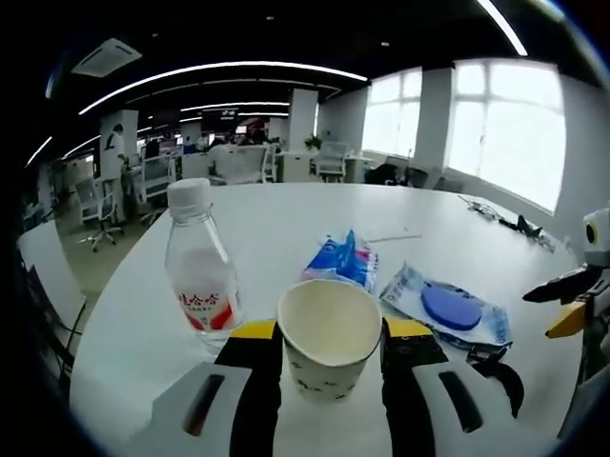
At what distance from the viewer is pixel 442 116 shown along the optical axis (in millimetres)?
2173

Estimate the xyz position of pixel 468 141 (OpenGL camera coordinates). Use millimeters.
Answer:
(1898, 1237, -1954)

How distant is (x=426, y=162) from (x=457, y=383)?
128.12 inches

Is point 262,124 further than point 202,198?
Yes

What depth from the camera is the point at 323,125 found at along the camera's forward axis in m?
5.851

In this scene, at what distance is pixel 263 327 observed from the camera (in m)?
0.094

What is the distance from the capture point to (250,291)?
0.883 feet

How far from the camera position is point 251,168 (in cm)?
198.4

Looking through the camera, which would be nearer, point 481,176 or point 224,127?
point 481,176

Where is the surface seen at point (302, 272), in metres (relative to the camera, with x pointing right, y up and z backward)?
(-0.035, -0.060, -0.315)

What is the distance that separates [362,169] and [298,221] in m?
2.960

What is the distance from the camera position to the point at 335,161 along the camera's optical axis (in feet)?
10.317

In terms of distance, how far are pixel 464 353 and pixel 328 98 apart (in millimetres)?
6906

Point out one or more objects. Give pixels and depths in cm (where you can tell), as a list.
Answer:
- blue tissue pack (340, 257)
- clear water bottle (199, 271)
- wipes pack (446, 310): 23.8 cm
- cable (500, 373)
- white paper cup (328, 325)

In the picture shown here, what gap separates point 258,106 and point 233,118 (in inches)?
122.78

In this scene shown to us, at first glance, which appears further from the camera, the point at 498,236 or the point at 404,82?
the point at 404,82

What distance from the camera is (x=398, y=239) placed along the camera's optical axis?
1.547ft

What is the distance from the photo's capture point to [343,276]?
26.6 cm
